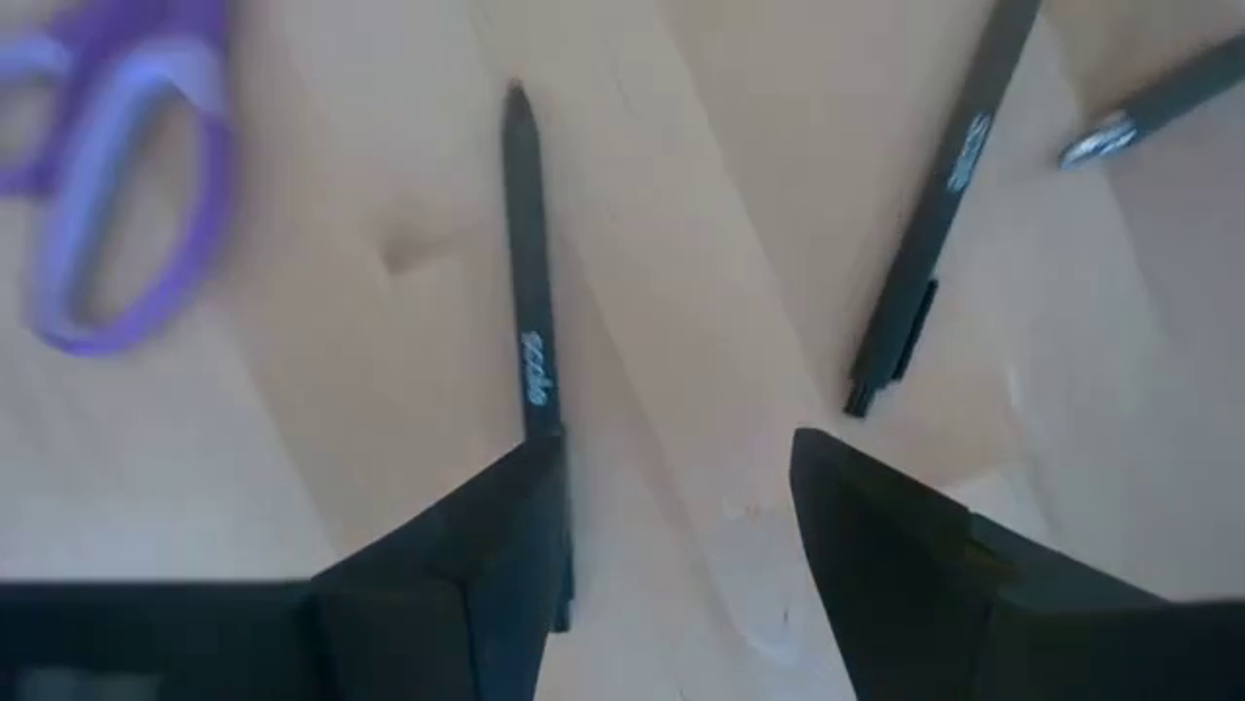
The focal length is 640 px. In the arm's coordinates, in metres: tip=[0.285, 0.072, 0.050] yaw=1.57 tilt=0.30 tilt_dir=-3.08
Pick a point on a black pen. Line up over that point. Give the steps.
Black pen: pixel (1203, 78)
Spot straight below the gripper: (664, 401)
Gap right in the image ≈ 0.142 m
Gap up in the image ≈ 0.086 m
Image right, in the arm's axes = (cos(yaw), sin(yaw)) = (cos(1.57), sin(1.57)) = (0.001, 1.000)
Image up, in the arm's axes = (-sin(yaw), cos(yaw)) = (-1.000, 0.001)
Move = gap right * image right + gap up * image up = 0.142 * (0.001, 1.000) + 0.086 * (-1.000, 0.001) = (-0.086, 0.142) m
Goal = tip + move = (0.285, 0.072) + (-0.086, 0.142) = (0.199, 0.214) m
Length of the move = sqrt((-0.086)^2 + 0.142^2) = 0.166 m
Lined up before moving (within 0.02 m)? 0.166 >= 0.02, so no
